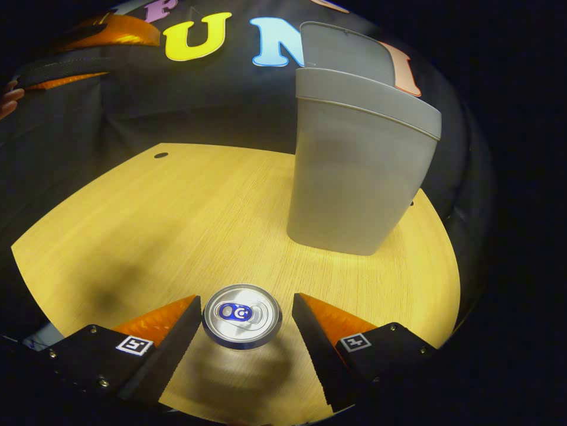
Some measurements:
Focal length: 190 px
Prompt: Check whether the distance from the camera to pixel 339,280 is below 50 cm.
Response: Yes

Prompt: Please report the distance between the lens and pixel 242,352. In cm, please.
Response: 16.0 cm

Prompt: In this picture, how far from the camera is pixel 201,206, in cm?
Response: 34.9 cm

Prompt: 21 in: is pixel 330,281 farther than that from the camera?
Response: No

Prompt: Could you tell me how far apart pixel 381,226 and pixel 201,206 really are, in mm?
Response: 328 mm

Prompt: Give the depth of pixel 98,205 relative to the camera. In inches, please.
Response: 11.6 in

